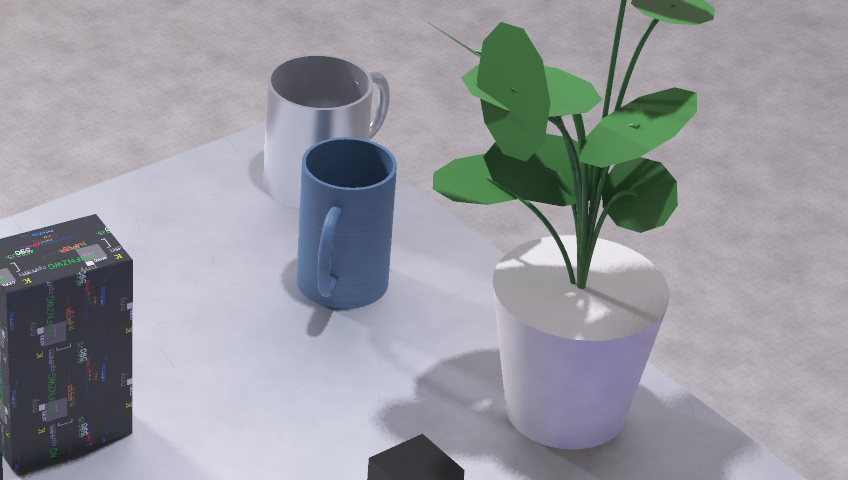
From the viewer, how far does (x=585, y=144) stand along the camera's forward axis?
5.927ft

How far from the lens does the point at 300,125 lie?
2126 mm

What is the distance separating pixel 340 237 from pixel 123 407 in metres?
0.235

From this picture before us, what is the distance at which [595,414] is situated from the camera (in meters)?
1.915

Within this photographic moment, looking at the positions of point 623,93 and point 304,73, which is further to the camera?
point 304,73

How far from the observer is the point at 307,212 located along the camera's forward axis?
203.0 centimetres

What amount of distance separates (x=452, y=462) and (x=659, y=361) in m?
1.649

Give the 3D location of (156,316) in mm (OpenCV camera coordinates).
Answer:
(-211, 60, 2039)

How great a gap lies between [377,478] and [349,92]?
0.463 metres

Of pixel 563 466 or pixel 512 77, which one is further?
pixel 563 466

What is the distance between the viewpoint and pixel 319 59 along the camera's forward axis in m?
2.186

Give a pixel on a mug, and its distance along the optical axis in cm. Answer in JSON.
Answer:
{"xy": [315, 114], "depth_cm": 211.8}

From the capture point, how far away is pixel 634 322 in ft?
6.157

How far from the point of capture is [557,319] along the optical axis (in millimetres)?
1873

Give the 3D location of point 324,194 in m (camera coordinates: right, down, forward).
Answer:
(-0.077, -0.035, 2.006)

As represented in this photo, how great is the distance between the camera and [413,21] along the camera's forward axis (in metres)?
4.154

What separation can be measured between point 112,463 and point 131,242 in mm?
279

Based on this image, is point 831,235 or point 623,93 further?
point 831,235
